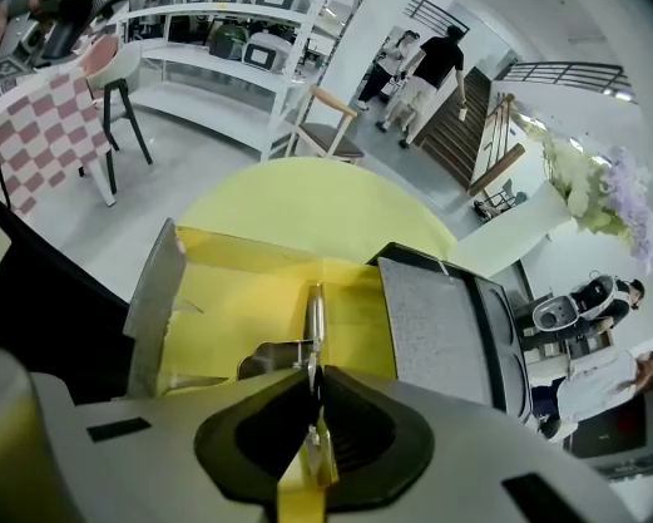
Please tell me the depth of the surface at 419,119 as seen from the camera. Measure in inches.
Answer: 111.5 in from the camera.
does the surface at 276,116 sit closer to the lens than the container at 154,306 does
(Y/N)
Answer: N.
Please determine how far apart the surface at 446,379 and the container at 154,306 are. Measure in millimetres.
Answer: roughly 239 mm
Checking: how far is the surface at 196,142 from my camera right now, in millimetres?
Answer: Its depth is about 1248 mm.
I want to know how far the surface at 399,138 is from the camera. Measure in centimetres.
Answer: 283.3 cm from the camera.
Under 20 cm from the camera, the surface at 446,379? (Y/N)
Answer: Y.
